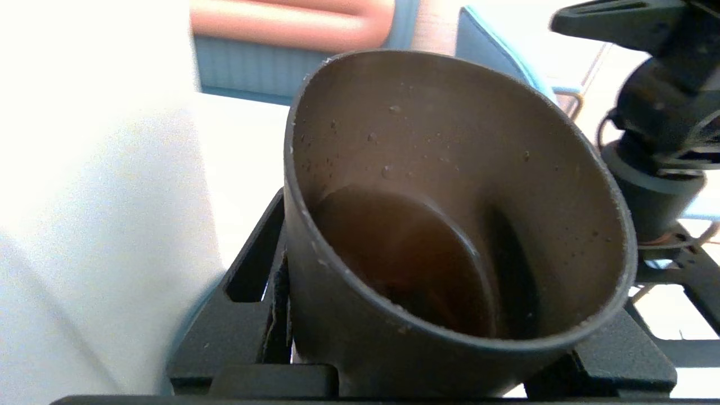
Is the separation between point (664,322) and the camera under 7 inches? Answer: no
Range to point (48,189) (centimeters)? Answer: 6.9 centimeters
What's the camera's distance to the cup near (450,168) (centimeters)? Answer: 11.5 centimeters
